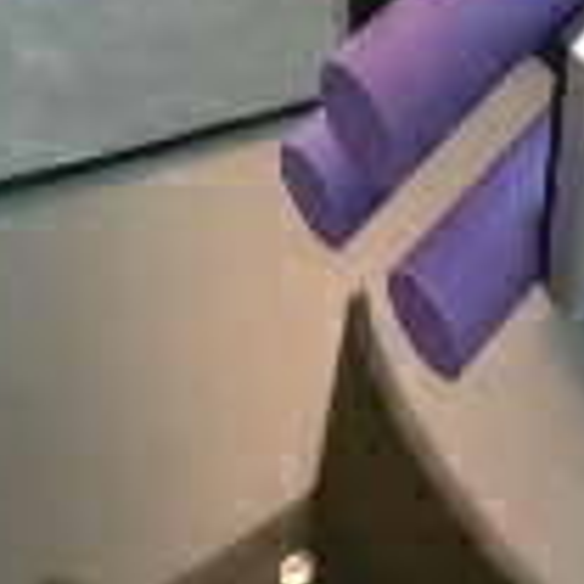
Please determine whether point (92, 143) is closer to the camera than point (435, 19). Write 1 for yes and 0 for no. 0
Say whether point (227, 457) sits closer to the lens than point (412, 87) does. Write 1 for yes and 0 for no. 0
Quick one: depth of point (255, 379)? I need it in cm. Round it. 36
Please tell me the depth of point (350, 75) as seen from the camera. I need it in cm. Round it. 12
Please tell me the depth of point (227, 339) as seen from the camera. I need it in cm. Round it. 37
